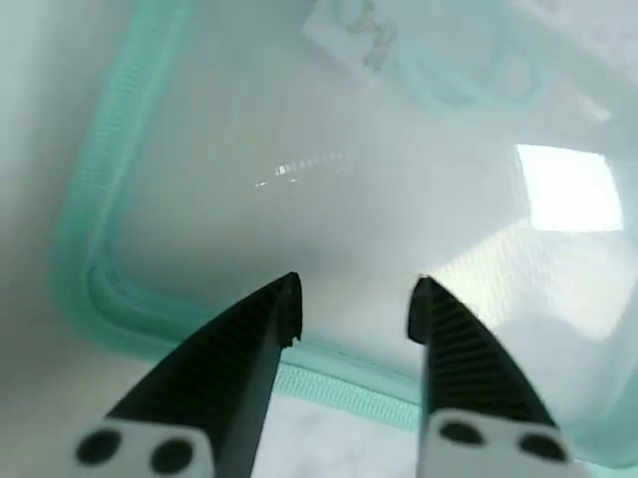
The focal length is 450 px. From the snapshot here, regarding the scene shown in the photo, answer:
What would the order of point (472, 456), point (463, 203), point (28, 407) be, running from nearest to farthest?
1. point (472, 456)
2. point (28, 407)
3. point (463, 203)

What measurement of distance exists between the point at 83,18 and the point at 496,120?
14.0 centimetres

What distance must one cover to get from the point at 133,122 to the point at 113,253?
3.8 cm

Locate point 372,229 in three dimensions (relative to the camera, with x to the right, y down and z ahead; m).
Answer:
(0.014, -0.003, 0.151)

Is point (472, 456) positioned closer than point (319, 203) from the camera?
Yes

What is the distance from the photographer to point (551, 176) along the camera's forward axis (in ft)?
0.57

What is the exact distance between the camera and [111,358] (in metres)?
0.13

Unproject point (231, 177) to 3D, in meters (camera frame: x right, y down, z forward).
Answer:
(-0.030, -0.019, 0.138)

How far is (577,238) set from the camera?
178 millimetres

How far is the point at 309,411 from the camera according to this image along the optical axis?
0.460 ft

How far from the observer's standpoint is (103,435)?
0.249 ft

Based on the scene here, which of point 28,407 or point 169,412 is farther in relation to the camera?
point 28,407

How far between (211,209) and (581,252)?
0.14 m

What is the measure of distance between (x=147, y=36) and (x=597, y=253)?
180mm

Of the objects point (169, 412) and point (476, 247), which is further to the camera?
point (476, 247)

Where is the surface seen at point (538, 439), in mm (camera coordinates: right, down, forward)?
(36, 35, 78)

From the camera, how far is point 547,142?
0.574 ft

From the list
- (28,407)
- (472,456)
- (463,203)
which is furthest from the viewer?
(463,203)

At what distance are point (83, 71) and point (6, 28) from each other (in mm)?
22

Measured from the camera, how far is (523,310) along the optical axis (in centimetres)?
16.8

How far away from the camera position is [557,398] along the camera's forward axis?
16.7 centimetres

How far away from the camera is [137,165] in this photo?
0.427 ft

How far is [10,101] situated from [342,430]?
135mm
